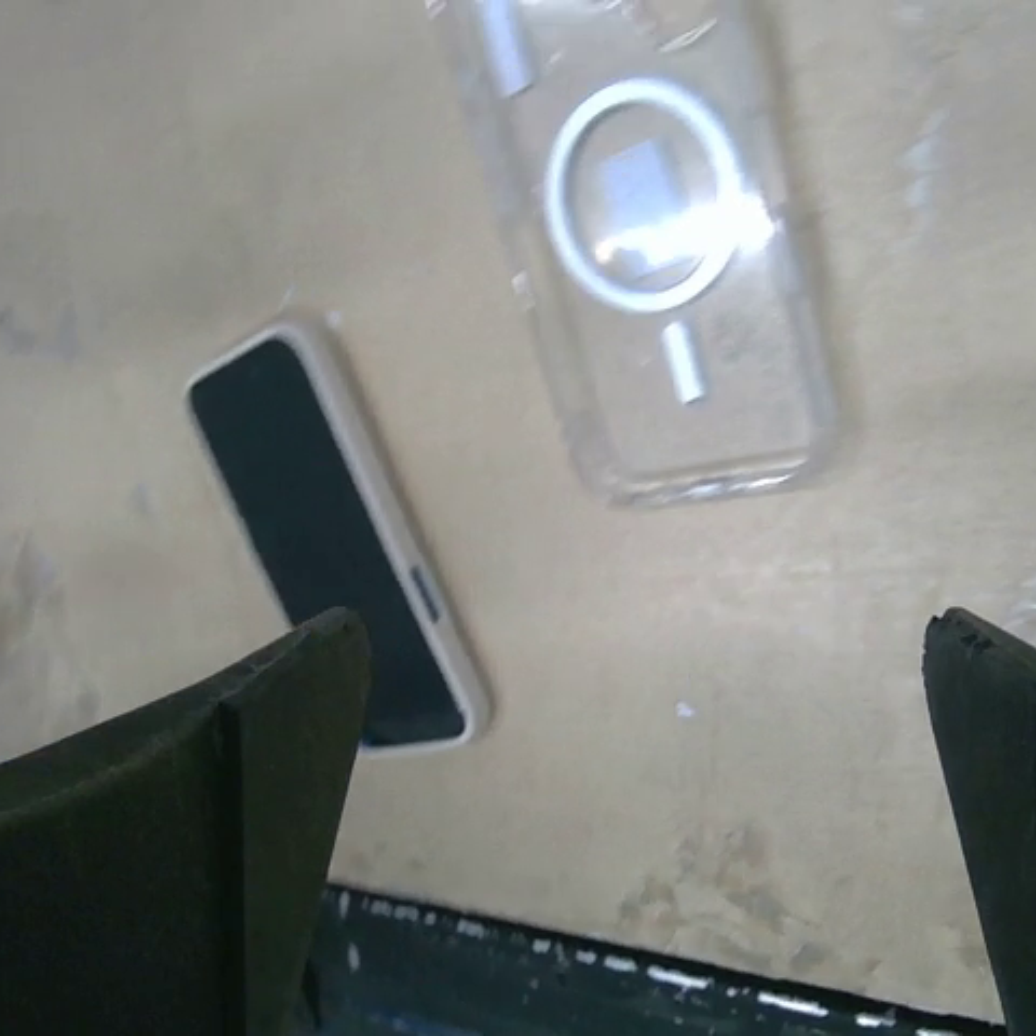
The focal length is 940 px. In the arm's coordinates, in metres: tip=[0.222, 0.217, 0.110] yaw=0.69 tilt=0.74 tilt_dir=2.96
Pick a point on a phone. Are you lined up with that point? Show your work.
Phone: pixel (273, 400)
Where the gripper would land if it went straight down: (856, 471)
Gap right in the picture: about -0.193 m
Gap up in the picture: about 0.001 m
Picture right, in the arm's axes = (cos(yaw), sin(yaw)) = (cos(0.69), sin(0.69)) = (0.771, 0.637)
Picture up, in the arm's axes = (-sin(yaw), cos(yaw)) = (-0.637, 0.771)
Move = gap right * picture right + gap up * picture up = -0.193 * (0.771, 0.637) + 0.001 * (-0.637, 0.771) = (-0.149, -0.122) m
New position = tip + move = (0.222, 0.217) + (-0.149, -0.122) = (0.073, 0.095) m
Length of the move = sqrt((-0.149)^2 + (-0.122)^2) = 0.193 m
Lined up (within 0.02 m)? 0.193 >= 0.02, so no
